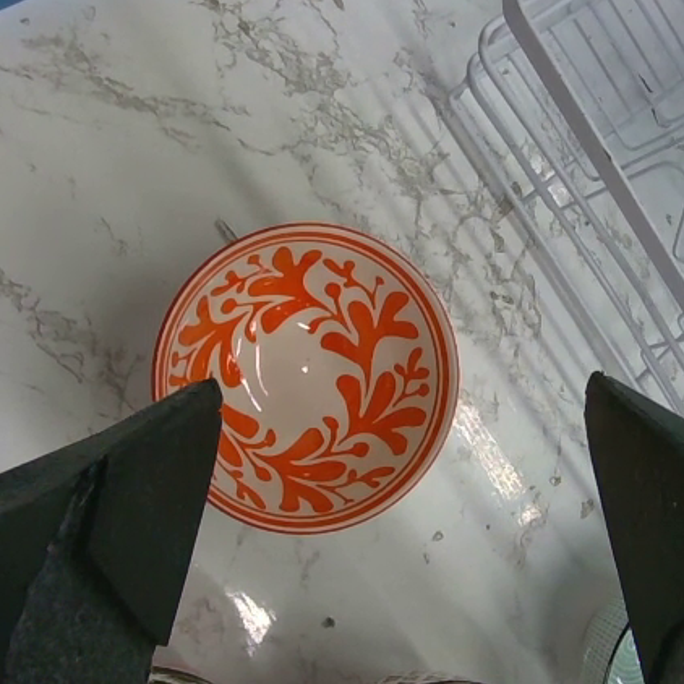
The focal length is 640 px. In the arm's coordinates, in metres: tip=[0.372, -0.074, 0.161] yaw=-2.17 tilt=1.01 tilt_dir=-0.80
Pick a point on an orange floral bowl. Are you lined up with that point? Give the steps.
Orange floral bowl: at (324, 339)
Where the gripper would land if lowered vertically: (313, 386)
Offset right in the image ~ 0.004 m
Offset up in the image ~ 0.020 m
Image right, in the arm's axes = (cos(yaw), sin(yaw)) = (cos(-2.17), sin(-2.17)) = (-0.564, -0.826)
Image up, in the arm's axes = (-sin(yaw), cos(yaw)) = (0.826, -0.564)
Move = offset right * image right + offset up * image up = 0.004 * (-0.564, -0.826) + 0.020 * (0.826, -0.564) = (0.014, -0.015) m
Goal = tip + move = (0.372, -0.074) + (0.014, -0.015) = (0.386, -0.089) m
Distance to move = sqrt(0.014**2 + (-0.015)**2) = 0.021 m
Lined up (within 0.02 m)? 0.021 >= 0.02, so no
